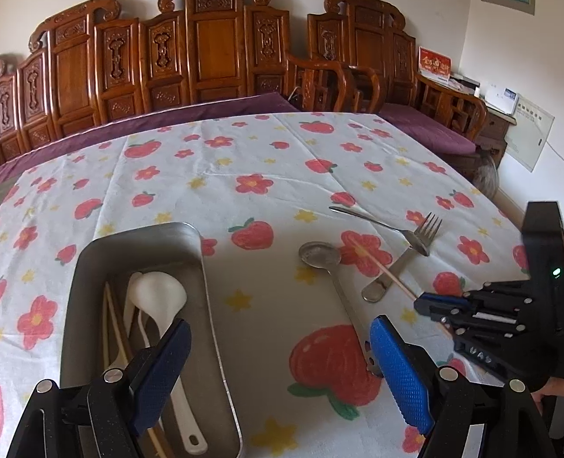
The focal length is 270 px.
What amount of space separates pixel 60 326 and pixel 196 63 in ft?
3.91

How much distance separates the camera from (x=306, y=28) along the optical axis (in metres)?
1.09

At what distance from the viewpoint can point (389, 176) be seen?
43.7 cm

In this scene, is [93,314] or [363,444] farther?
[93,314]

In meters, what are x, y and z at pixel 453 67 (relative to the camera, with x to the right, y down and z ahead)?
(1.240, -1.212, 1.393)

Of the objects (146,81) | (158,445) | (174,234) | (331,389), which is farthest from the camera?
(146,81)

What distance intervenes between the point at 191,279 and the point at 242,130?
0.39 metres

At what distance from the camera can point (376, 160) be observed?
48.2 centimetres

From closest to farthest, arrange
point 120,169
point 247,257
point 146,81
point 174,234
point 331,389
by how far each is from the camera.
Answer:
point 331,389 < point 174,234 < point 247,257 < point 120,169 < point 146,81

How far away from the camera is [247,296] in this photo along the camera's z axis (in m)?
0.24

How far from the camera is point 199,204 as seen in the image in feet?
1.13

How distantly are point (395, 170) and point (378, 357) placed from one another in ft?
1.41

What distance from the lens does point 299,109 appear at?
1066 mm

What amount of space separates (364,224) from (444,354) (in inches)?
7.38

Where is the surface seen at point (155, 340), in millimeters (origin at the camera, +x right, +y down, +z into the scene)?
(-109, 94, 197)

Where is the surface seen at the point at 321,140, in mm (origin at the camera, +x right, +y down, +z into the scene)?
(80, -183, 528)

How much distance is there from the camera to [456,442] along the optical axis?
3.9 cm

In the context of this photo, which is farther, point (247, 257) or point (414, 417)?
point (247, 257)

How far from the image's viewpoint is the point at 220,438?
0.484 feet

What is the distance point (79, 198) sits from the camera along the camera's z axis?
13.94 inches

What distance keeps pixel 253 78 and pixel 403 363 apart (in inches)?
51.37

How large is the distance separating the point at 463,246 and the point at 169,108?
4.020 ft

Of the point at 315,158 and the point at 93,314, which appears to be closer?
the point at 93,314
